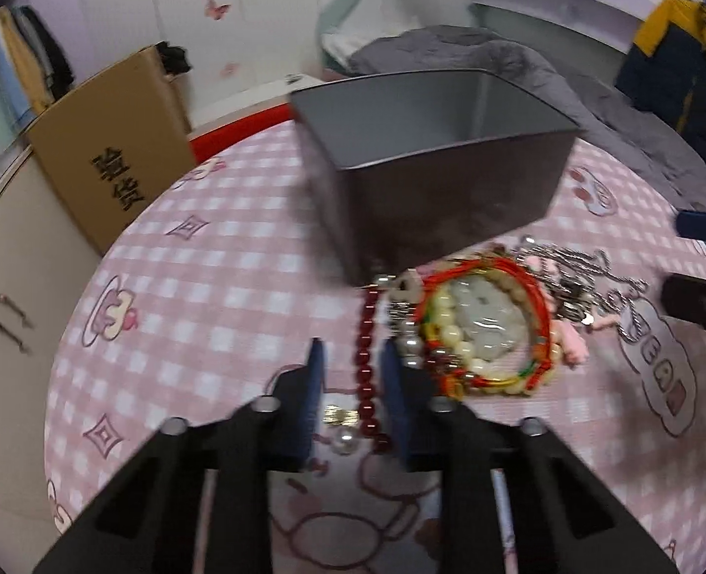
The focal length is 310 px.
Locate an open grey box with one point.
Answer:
(431, 164)

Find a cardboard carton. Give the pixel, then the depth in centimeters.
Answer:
(115, 148), 60.3 centimeters

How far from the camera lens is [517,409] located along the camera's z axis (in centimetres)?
10.7

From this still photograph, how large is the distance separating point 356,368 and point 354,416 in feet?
0.07

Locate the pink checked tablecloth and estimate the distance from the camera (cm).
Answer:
(192, 272), 16.1 cm

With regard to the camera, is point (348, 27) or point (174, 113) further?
point (348, 27)

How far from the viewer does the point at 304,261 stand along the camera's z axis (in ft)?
0.52

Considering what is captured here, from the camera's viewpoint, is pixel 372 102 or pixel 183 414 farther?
pixel 372 102

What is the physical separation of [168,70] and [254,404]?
52.71 inches

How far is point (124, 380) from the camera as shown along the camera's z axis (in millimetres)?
123

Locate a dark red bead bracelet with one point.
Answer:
(365, 358)

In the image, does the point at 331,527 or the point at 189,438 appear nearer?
the point at 189,438

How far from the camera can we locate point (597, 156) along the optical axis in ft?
0.70

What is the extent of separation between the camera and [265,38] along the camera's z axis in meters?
1.08

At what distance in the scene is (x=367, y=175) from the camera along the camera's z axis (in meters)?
0.10

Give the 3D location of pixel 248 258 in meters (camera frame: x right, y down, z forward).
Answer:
(-0.059, -0.016, 0.163)

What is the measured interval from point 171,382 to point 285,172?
0.16 metres

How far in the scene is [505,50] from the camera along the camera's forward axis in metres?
0.72

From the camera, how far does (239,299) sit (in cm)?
14.8

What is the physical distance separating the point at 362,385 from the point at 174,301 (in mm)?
111

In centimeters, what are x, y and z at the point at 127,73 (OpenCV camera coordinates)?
(-58.3, -53.4, 47.1)
